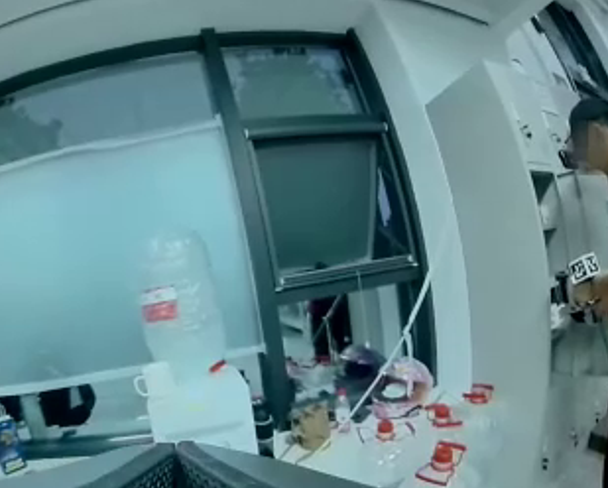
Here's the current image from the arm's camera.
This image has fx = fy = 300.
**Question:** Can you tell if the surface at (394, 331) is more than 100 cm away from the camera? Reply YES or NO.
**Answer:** YES

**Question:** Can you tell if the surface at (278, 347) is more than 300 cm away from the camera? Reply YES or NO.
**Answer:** NO

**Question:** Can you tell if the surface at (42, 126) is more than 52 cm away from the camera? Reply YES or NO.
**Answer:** YES

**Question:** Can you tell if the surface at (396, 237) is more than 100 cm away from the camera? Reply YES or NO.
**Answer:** YES

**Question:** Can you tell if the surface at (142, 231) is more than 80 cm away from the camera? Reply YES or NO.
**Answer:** YES

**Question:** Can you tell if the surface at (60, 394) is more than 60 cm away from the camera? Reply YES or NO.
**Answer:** YES

